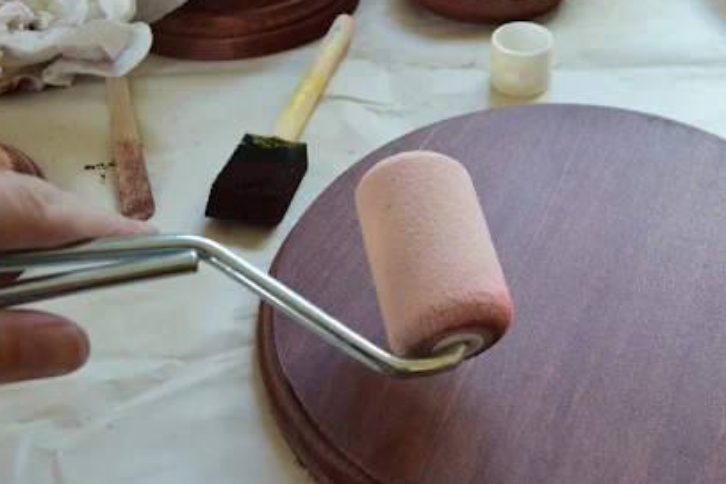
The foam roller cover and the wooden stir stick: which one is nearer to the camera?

The foam roller cover.

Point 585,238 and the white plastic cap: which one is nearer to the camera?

Point 585,238.

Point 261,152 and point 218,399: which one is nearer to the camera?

Point 218,399.

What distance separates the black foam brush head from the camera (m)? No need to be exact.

Approximately 0.57 m.

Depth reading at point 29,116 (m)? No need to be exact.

Approximately 0.62 m.

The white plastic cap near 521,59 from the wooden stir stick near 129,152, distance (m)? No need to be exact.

Approximately 0.19 m.

